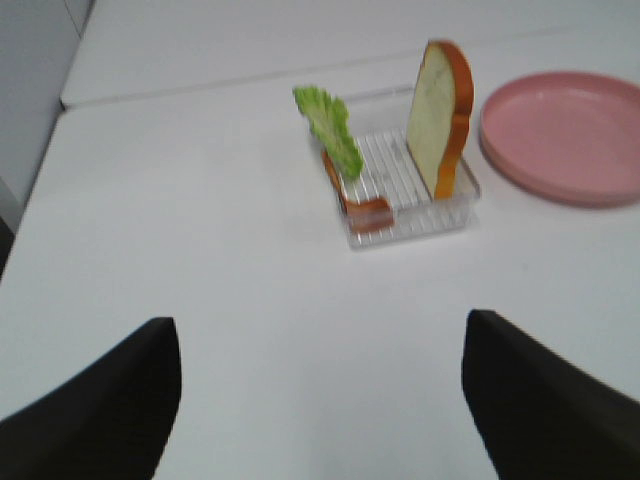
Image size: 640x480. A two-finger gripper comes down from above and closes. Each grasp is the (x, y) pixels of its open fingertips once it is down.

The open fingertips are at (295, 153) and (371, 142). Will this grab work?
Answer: Yes

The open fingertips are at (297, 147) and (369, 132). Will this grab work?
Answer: Yes

